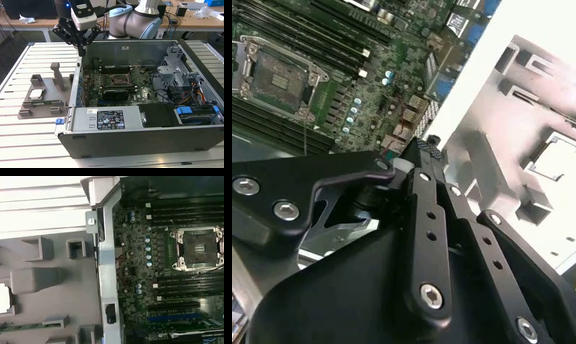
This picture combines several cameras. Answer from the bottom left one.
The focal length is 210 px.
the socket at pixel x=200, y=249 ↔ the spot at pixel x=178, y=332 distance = 149 millimeters.
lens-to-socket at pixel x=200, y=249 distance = 351 millimeters.
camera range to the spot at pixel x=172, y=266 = 355 millimeters.
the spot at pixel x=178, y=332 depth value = 285 millimeters.
